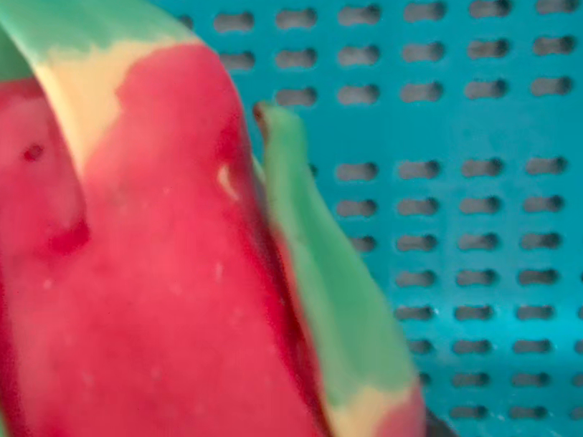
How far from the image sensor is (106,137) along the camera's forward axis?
59mm

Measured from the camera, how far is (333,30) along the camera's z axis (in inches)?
4.78

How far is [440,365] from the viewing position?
0.496ft

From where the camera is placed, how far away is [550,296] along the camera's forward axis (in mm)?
151

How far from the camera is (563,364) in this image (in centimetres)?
15.7

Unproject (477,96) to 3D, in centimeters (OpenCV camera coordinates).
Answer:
(4.4, -2.9, 13.3)

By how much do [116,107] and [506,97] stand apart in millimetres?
106

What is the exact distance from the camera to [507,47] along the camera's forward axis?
0.131 meters

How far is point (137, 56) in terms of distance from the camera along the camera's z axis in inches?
2.46

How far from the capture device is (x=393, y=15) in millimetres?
123

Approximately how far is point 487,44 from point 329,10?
0.039 meters

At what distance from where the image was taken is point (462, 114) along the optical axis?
0.437 feet

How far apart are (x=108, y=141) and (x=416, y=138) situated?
91 millimetres

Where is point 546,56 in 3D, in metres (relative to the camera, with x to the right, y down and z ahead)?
(0.059, -0.038, 0.133)

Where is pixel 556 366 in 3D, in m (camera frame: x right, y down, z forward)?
(0.067, 0.035, 0.157)

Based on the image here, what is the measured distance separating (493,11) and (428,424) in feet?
0.296
